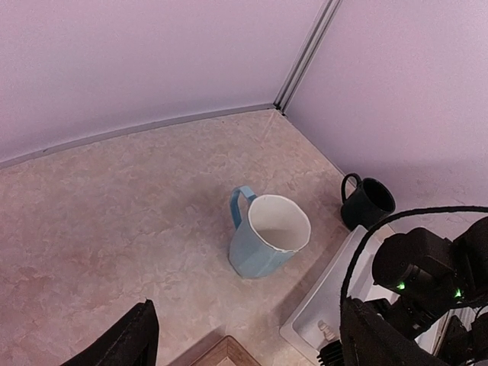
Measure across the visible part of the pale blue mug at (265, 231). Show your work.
Real size ~ 9.2 cm
Opposite edges: (235, 231), (309, 233)
Size in the image = sqrt((309 - 235)**2 + (233 - 231)**2) = 74 px
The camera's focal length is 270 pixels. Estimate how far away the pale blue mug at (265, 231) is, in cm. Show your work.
Distance from the camera = focal length * real size / size in the image = 270 * 9.2 / 74 = 33.6 cm
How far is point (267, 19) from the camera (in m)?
0.520
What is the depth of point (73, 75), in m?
0.352
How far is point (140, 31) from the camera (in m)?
0.375
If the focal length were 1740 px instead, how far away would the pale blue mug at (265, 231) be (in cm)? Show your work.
Distance from the camera = focal length * real size / size in the image = 1740 * 9.2 / 74 = 216.3 cm
